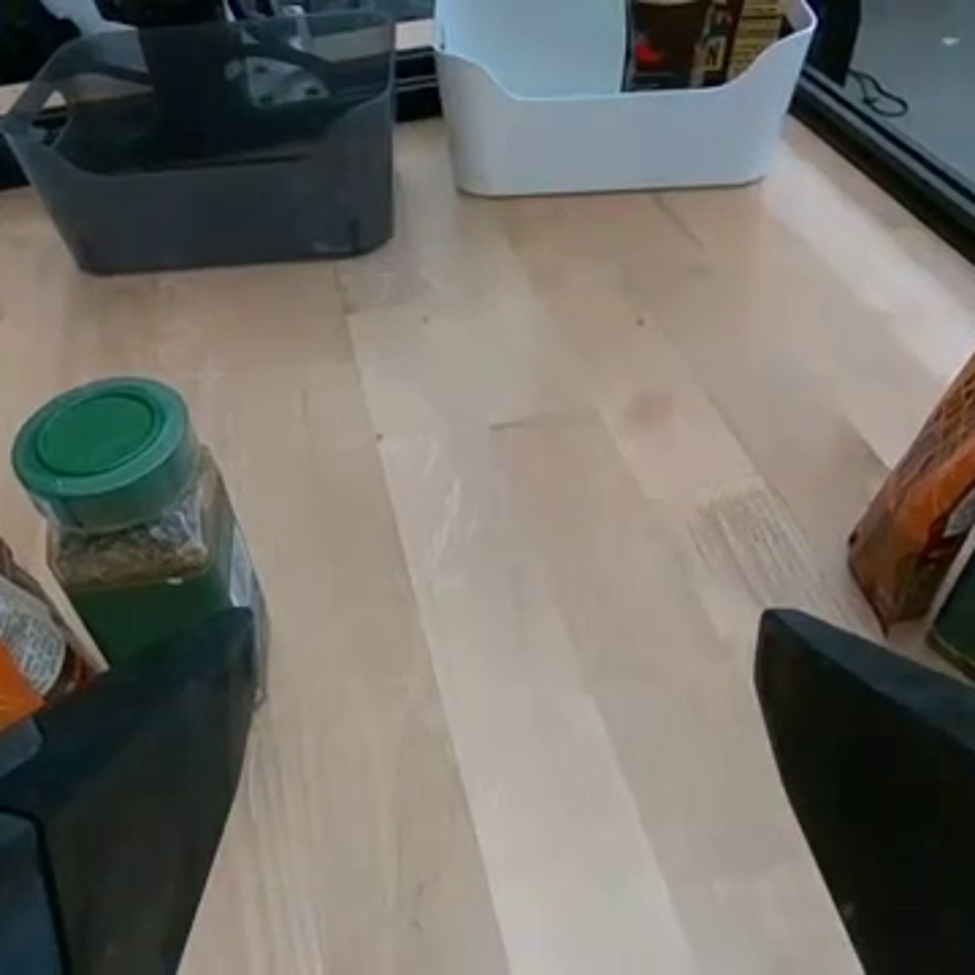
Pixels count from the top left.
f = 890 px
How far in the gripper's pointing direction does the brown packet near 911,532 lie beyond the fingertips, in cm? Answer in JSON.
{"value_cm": 14.6}

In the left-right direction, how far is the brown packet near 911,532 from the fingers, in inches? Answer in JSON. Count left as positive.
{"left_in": -5.3}

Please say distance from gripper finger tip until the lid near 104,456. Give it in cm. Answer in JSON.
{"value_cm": 14.2}

